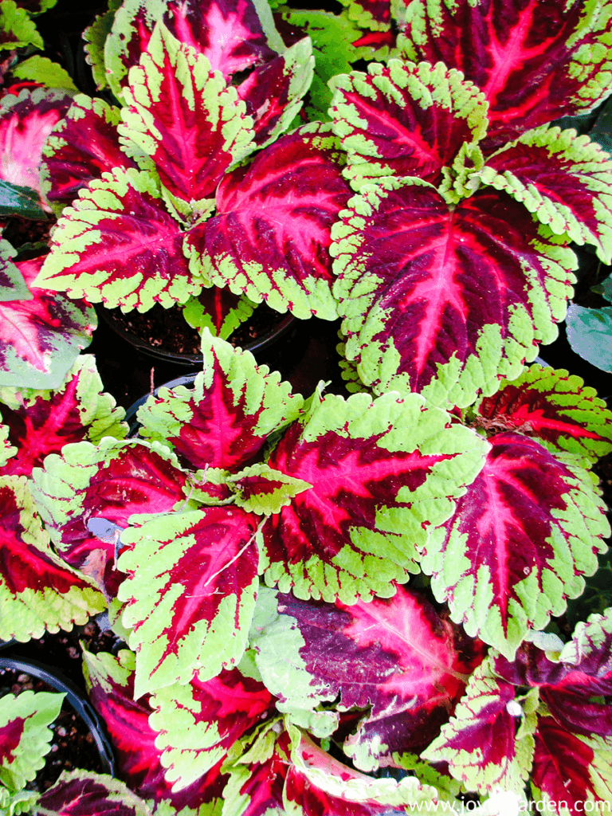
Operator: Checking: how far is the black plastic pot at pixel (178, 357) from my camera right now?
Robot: 46.0 cm
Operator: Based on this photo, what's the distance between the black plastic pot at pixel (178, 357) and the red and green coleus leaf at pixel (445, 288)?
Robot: 16.1 cm
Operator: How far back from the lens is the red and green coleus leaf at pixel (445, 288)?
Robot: 38.4 cm
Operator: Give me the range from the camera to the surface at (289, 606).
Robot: 39.4 cm
